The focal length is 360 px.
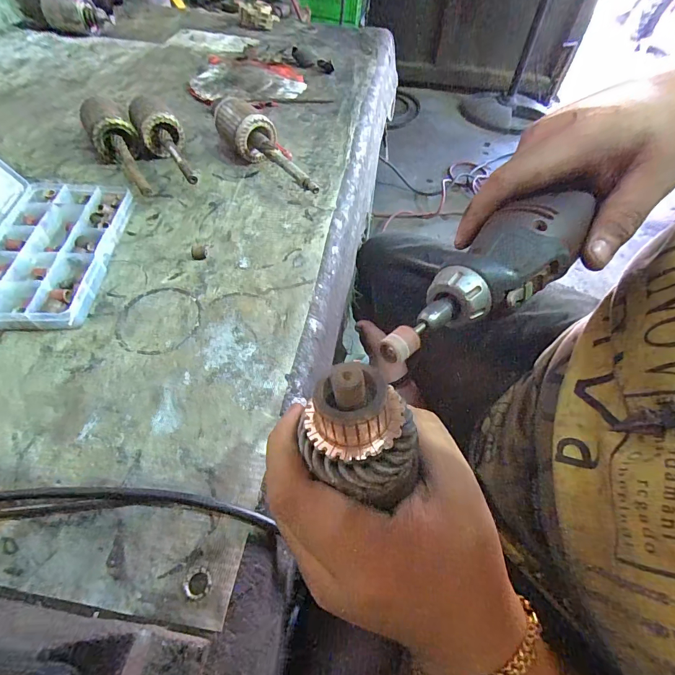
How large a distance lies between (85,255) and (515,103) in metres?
2.037

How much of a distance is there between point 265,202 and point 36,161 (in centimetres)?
27.0

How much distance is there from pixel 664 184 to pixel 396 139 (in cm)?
160.6

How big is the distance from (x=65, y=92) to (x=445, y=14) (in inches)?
65.79

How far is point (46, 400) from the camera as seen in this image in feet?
0.846

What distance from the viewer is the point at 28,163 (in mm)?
420

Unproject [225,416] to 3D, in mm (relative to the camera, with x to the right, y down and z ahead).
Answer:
(-79, 56, 257)

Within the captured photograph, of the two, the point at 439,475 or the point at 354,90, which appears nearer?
the point at 439,475

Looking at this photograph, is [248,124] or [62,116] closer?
[248,124]

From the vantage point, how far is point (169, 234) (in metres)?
0.368

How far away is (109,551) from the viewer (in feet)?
0.678

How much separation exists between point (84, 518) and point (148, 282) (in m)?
0.194

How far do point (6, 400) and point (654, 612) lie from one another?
0.384m

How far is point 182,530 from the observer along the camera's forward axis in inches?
8.42

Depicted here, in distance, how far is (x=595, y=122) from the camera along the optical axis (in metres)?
0.180

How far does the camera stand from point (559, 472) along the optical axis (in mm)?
222

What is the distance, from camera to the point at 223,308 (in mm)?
314

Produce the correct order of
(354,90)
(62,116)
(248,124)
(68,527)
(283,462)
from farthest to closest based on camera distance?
(354,90) > (62,116) > (248,124) > (68,527) > (283,462)

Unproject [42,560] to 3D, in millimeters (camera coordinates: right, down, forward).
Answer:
(-165, 124, 203)

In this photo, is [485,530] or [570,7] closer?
[485,530]

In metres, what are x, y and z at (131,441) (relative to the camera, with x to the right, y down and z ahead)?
(-0.138, 0.070, 0.244)

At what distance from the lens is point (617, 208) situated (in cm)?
18.1

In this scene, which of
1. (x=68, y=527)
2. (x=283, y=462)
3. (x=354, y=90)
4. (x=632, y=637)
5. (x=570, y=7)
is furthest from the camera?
(x=570, y=7)
